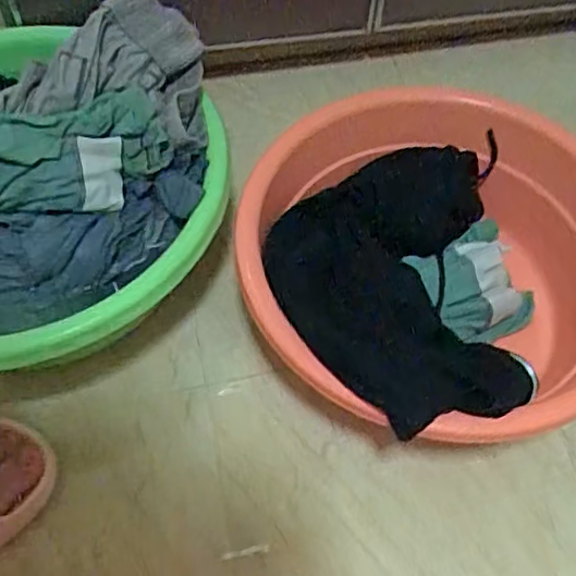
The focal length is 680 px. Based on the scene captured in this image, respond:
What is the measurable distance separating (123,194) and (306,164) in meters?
0.168

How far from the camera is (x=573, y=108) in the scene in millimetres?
846

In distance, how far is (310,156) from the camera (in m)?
0.626

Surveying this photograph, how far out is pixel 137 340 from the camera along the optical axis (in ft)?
2.096

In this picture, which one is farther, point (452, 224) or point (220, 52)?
point (220, 52)

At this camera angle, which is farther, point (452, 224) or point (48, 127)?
point (452, 224)

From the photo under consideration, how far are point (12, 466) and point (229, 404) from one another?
176mm

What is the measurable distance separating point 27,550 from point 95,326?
19.1 centimetres

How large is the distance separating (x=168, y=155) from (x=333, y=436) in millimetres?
278

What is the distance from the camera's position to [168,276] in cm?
52.5

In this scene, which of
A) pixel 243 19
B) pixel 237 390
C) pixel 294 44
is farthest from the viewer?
pixel 294 44

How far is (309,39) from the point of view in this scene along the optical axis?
782 millimetres

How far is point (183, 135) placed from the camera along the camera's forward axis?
58.3cm

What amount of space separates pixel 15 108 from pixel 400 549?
473mm

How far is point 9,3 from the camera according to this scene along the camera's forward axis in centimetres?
78.7

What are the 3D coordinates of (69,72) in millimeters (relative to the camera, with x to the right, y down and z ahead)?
(-185, -182, 571)

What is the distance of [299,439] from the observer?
589 mm

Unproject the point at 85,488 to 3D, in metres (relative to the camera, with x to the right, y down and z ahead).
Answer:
(-0.165, 0.163, 0.573)

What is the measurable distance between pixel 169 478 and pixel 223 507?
52 mm

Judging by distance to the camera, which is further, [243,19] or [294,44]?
[294,44]

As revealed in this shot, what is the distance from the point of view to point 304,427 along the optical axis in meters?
0.592

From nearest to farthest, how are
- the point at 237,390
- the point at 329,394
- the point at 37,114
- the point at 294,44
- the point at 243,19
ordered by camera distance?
the point at 329,394, the point at 37,114, the point at 237,390, the point at 243,19, the point at 294,44

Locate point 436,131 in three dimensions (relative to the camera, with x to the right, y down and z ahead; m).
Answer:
(0.142, -0.151, 0.643)
